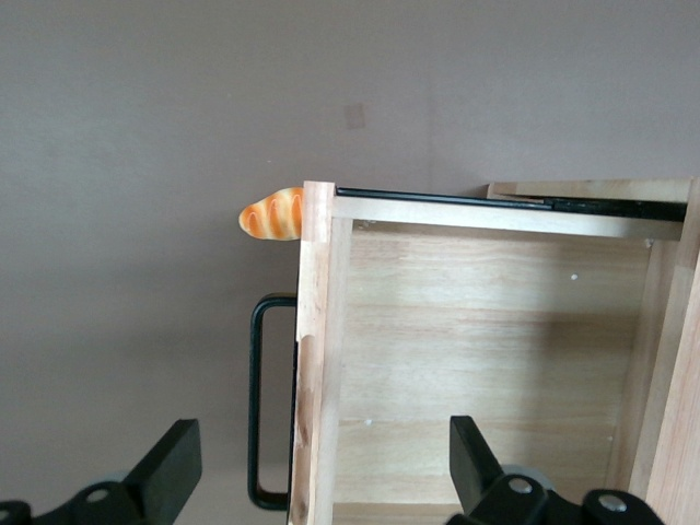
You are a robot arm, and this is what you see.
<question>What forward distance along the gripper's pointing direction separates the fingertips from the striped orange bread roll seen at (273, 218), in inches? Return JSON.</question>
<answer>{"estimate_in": 13.9}</answer>
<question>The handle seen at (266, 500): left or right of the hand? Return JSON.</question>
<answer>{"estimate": "left"}</answer>
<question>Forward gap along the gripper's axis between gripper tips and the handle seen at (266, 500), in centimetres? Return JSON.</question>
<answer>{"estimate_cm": 13.4}</answer>
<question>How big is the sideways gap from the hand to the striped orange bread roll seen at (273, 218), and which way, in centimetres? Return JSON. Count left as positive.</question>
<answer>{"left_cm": 8.0}</answer>
